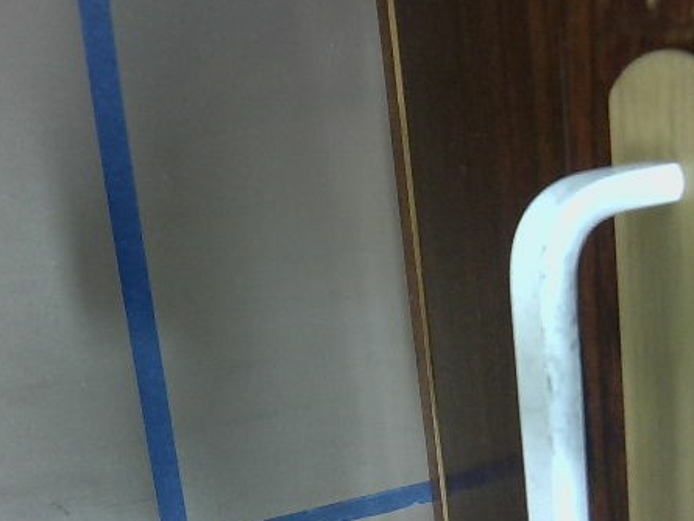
Which is at a greater distance from the camera, pixel <640, 77> or pixel <448, 398>? -> pixel <448, 398>
From the camera, how far is pixel <660, 520>? Roughly is fine. -> 0.16 metres
Estimate the distance from the camera to pixel <551, 437>. Roughly is fine. -> 0.14 metres
